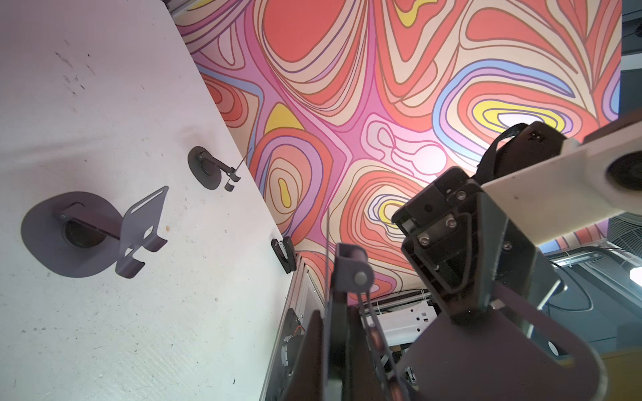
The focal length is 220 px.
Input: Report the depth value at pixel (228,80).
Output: roughly 60.9 cm
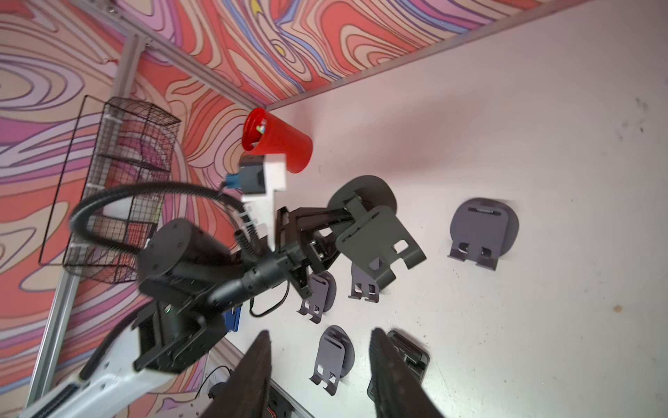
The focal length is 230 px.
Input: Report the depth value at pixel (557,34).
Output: roughly 35.0 cm
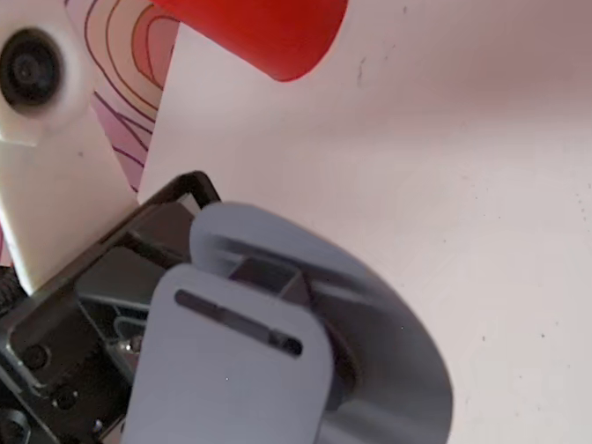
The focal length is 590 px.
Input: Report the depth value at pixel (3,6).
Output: roughly 16.7 cm
